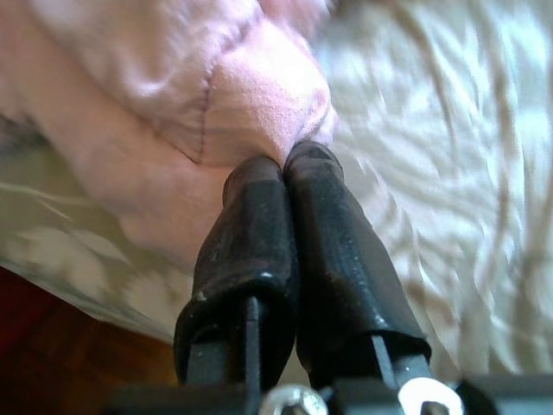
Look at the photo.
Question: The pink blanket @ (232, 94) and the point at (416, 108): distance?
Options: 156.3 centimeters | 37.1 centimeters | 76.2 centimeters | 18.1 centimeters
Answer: 18.1 centimeters

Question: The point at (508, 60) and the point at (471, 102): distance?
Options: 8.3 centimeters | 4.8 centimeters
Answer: 4.8 centimeters

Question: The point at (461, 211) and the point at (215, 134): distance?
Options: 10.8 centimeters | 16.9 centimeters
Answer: 16.9 centimeters

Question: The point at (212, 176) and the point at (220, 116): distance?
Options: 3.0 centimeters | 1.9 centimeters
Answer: 1.9 centimeters

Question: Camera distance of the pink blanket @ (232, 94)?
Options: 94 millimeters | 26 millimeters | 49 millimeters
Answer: 94 millimeters

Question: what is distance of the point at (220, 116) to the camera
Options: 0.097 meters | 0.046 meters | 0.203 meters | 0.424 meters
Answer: 0.097 meters

